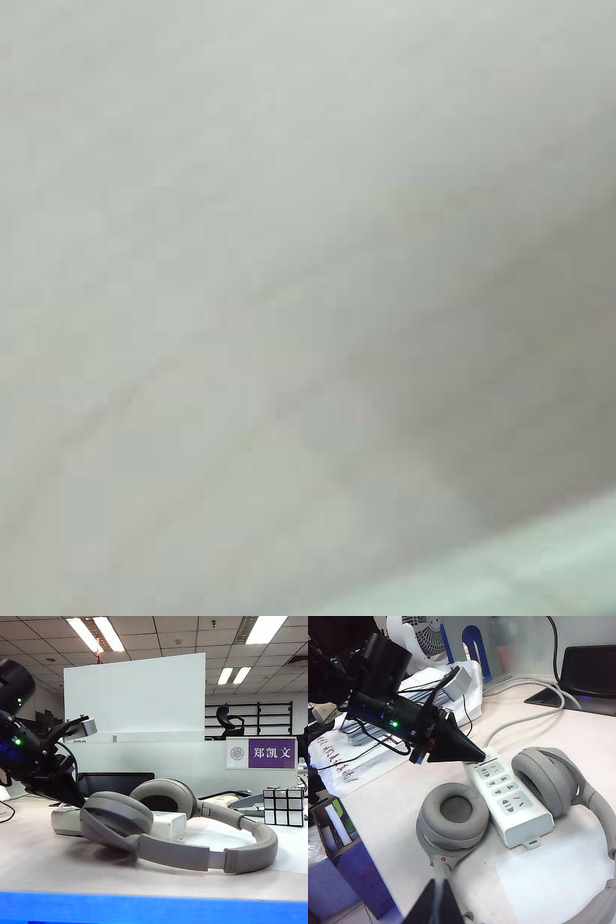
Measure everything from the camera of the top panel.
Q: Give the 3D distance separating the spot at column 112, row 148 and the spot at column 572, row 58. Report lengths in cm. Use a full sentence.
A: The segment joining the spot at column 112, row 148 and the spot at column 572, row 58 has a length of 6cm.
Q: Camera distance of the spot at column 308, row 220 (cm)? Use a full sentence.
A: The spot at column 308, row 220 lies at roughly 17cm from the camera.
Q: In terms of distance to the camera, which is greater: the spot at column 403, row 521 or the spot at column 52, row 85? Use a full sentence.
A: Comparing the spot at column 403, row 521 with the spot at column 52, row 85, the object at greater depth is the spot at column 52, row 85.
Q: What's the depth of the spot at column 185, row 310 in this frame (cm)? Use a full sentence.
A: The spot at column 185, row 310 has a depth from the camera of 16cm.
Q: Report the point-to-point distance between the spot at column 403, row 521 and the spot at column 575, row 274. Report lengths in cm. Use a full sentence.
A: The real-world distance between the spot at column 403, row 521 and the spot at column 575, row 274 is approximately 4cm.
